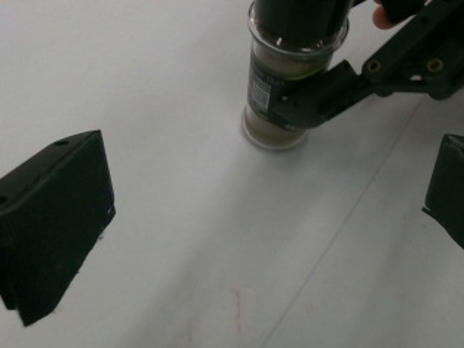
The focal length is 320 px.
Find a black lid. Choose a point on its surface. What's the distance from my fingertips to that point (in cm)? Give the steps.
Where the fingertips would meet: pixel (264, 158), depth ≈ 10.8 cm
Black lid: pixel (303, 19), depth ≈ 11.3 cm
Ahead = object depth − fingertip depth = 11.3 − 10.8 = 0.5 cm
Right of the fingertips ≈ 1.4 cm
Down from the fingertips ≈ -5.0 cm
Straight-line distance = √(ahead² + right² + down²) = √(0.5² + 1.4² + (-5.0)²) = 5.2 cm
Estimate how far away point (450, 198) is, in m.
0.080
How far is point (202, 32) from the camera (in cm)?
23.5
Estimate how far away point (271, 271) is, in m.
0.158
